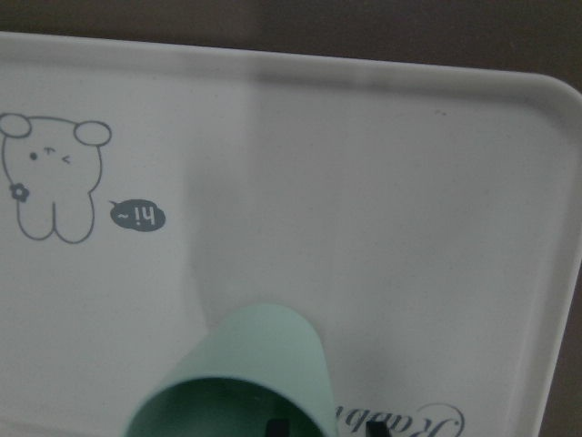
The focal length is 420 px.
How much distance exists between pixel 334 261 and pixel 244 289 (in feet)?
0.157

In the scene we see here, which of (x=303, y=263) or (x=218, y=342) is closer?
(x=218, y=342)

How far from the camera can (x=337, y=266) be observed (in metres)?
0.205

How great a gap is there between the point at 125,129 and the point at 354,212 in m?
0.117

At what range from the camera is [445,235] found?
0.196 m

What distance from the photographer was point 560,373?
20.6cm

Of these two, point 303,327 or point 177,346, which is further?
point 177,346

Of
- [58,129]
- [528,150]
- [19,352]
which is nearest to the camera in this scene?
[528,150]

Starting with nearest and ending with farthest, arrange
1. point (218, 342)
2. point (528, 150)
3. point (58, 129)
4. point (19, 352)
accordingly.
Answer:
point (218, 342) < point (528, 150) < point (58, 129) < point (19, 352)

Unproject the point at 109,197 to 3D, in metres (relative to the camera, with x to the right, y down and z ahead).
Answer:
(-0.091, -0.010, 0.211)

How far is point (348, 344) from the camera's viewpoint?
212 millimetres

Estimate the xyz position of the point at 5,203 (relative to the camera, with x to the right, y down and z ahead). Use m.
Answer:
(-0.149, -0.007, 0.217)

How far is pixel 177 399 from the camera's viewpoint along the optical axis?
0.175 m

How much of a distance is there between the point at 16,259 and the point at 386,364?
7.93 inches

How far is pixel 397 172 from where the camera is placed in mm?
193

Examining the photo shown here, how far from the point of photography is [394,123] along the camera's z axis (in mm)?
189

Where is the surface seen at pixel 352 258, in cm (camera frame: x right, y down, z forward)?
(3.0, 2.0, 20.3)

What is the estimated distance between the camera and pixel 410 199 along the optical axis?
195 mm

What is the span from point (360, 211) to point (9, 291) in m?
0.193

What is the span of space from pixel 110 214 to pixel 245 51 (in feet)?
0.343

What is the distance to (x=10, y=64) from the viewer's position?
202 mm

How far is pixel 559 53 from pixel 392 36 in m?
0.071

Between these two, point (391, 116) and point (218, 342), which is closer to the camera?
point (218, 342)
